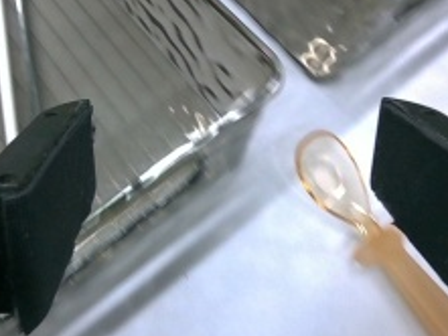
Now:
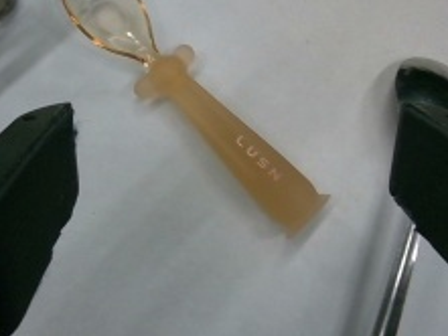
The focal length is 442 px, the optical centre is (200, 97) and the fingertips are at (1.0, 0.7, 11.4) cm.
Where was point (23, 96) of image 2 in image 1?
[249, 242]
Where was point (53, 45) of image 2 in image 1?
[274, 196]
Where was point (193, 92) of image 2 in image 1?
[410, 268]
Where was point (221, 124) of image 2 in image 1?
[438, 305]
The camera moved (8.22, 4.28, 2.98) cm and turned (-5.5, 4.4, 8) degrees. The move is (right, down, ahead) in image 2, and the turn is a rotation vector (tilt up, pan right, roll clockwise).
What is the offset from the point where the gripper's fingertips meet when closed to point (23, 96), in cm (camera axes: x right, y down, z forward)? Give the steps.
In image 1: (249, 242)
Lens distortion: small
With the camera's turn undone = (249, 242) rotated by (5.5, -4.4, -8) degrees = (230, 190)
Disparity in x = 230 - 23 = 207 px
Pixels from centre = 230 - 200 = 30 px
Depth = (focal length × move right - pixels from centre × move ahead) / disparity = (442 × 8.22 - 30 × 2.98) / 207 = (3633.24 - 89.4) / 207 = 3543.84 / 207 = 17.1 cm
Right of the camera = (x - centre x) × depth / focal length = (23 - 200) × 17.1 / 442 = -6.8 cm
Down from the camera = (y - centre y) × depth / focal length = (96 - 97) × 17.1 / 442 = 0.0 cm
Offset = (right, down, depth) - fingertips = (-6.8, 0.0, 17.1) - (1.0, 0.7, 11.4) = (-7.8, -0.7, 5.7) cm
Between the fingers? no
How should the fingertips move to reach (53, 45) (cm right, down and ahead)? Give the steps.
In image 1: (274, 196)
Lens distortion: small
With the camera's turn undone = (274, 196) rotated by (5.5, -4.4, -8) degrees = (248, 143)
Disparity in x = 248 - 53 = 195 px
Pixels from centre = 248 - 200 = 48 px
Depth = (focal length × move right - pixels from centre × move ahead) / disparity = (442 × 8.22 - 48 × 2.98) / 195 = (3633.24 - 143.04) / 195 = 3490.2 / 195 = 17.9 cm
Right of the camera = (x - centre x) × depth / focal length = (53 - 200) × 17.9 / 442 = -6.0 cm
Down from the camera = (y - centre y) × depth / focal length = (45 - 97) × 17.9 / 442 = -2.1 cm
Offset = (right, down, depth) - fingertips = (-6.0, -2.1, 17.9) - (1.0, 0.7, 11.4) = (-7.0, -2.8, 6.5) cm
Between the fingers? no
